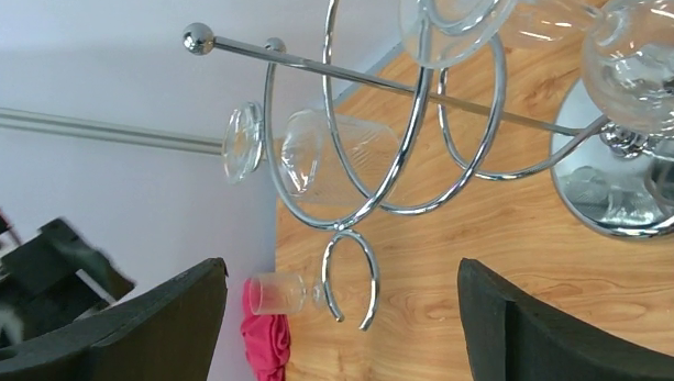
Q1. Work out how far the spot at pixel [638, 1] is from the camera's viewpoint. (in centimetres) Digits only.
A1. 18.3

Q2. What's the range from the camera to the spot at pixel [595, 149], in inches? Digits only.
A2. 13.4

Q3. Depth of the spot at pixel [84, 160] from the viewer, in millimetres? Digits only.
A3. 973

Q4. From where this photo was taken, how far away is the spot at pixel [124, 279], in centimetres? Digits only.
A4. 41.3

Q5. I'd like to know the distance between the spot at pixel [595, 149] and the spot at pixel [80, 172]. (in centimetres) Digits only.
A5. 94.0

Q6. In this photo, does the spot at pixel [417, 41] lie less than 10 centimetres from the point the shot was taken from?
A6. no

